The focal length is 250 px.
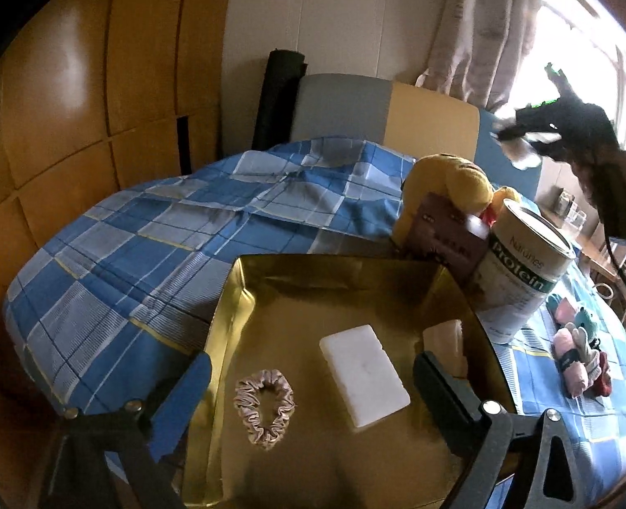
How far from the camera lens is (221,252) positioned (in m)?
0.378

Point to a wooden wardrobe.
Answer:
[87,114]

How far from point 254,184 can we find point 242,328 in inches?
16.92

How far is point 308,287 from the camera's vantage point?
12.86 inches

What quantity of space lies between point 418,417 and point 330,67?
132.2 cm

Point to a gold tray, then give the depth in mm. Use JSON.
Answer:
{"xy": [248, 321], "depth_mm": 278}

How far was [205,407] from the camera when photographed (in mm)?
168

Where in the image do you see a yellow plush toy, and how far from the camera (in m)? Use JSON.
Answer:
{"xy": [450, 181], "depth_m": 0.289}

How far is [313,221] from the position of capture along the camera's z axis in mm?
467

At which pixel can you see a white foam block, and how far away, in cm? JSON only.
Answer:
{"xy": [364, 375], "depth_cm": 21.2}

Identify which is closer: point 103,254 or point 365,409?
point 365,409

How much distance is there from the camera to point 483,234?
0.268 metres

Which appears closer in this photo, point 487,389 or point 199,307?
point 487,389

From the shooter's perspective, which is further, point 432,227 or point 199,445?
point 432,227

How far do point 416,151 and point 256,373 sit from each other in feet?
3.113

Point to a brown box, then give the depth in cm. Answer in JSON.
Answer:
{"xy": [442, 238], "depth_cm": 29.4}

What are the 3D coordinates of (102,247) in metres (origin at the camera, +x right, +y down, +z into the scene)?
(-0.411, -0.027, 0.371)

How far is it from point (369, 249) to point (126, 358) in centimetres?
37.9

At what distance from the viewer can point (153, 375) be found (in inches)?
8.05

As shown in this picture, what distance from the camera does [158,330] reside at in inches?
9.91

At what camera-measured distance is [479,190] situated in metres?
0.253

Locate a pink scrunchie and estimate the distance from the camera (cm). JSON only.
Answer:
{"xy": [265, 408], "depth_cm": 19.1}

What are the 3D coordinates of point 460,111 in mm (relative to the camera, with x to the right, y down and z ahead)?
(586, -592, 776)
